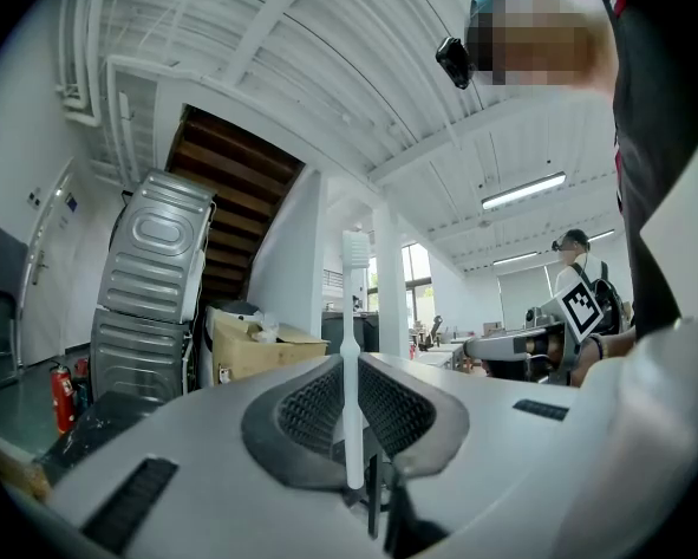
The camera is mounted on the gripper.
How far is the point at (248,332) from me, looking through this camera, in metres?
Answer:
1.172 m
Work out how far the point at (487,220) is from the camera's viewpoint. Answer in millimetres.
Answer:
2197 mm
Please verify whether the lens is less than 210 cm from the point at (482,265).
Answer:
no
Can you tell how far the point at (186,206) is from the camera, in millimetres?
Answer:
768 mm
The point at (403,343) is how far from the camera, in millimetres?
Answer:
1687 mm
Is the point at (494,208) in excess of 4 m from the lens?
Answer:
no
